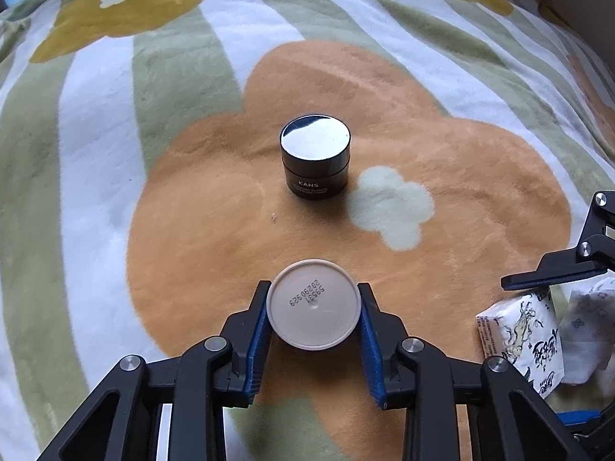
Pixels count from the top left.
Does the beige round container at (312, 310) span more than 0.02 m in width?
yes
In the frame, which way do you look from the black jar to find the beige round container at (312, 310): down or up?
down
